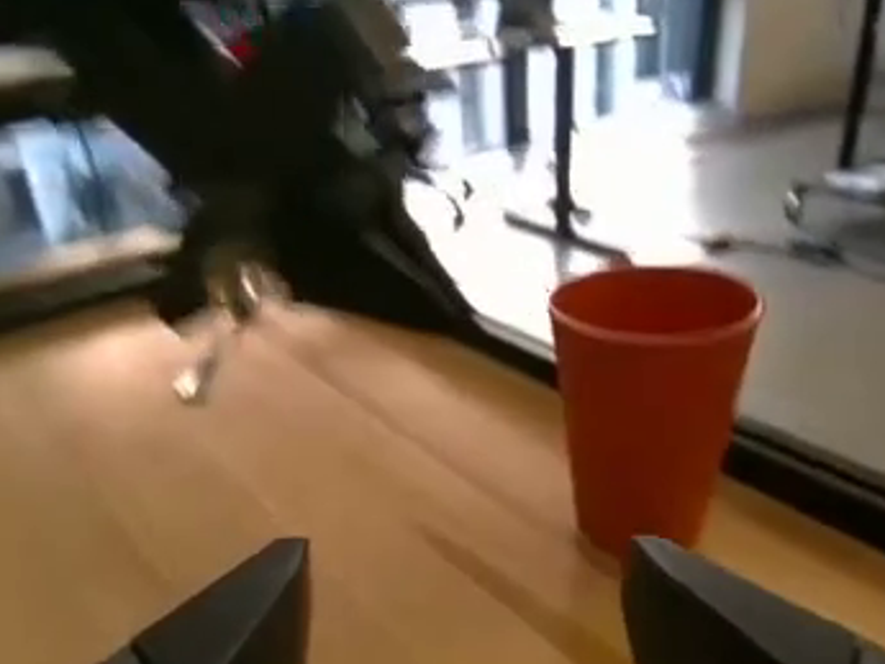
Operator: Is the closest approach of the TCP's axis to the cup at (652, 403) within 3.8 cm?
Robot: No.
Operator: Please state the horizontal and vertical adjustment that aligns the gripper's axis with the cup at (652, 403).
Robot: Right: 8.0 cm, down: 4.2 cm.
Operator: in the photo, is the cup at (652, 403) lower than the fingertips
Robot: No.
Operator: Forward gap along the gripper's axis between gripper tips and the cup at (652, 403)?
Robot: 19.0 cm.
